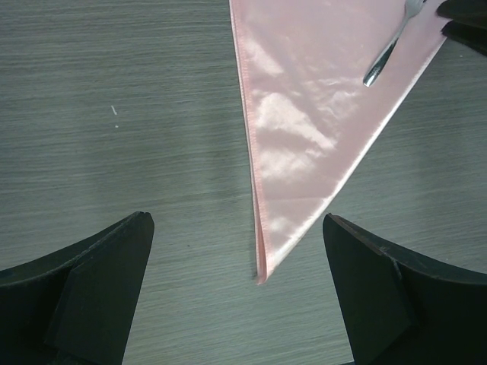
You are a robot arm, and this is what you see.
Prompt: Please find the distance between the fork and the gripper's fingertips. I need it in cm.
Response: 30.5 centimetres

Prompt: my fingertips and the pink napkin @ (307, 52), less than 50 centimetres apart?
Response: yes

